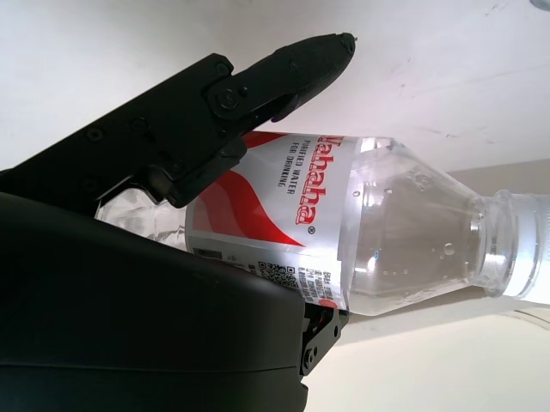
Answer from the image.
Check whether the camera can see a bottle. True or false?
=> True.
